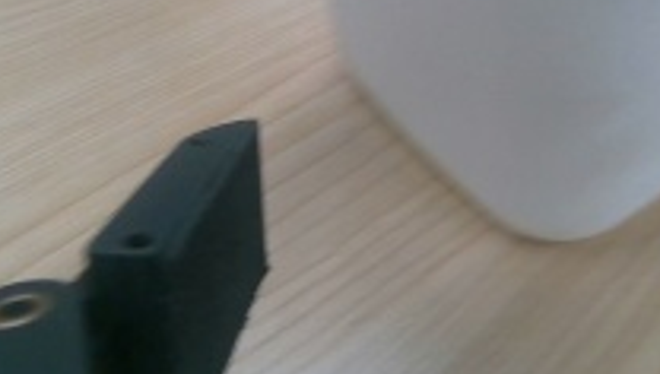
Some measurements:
**i need the depth for point 160,156
Reply in plain English.**
I'd estimate 7.8 inches.

**How far away does point 560,137 sit from the point where this was shot? Reply in plain English.**
Roughly 5.8 inches from the viewpoint.

**Distance of point 350,131 from the lens? Reply in plain English.**
It's 7.7 inches away.

**Who's farther from the camera here, point 33,71 or point 636,239? Reply in plain English.**
That's point 33,71.

**What's the depth of point 283,331 in this frame? Reply in plain English.**
Depth: 6.6 inches.

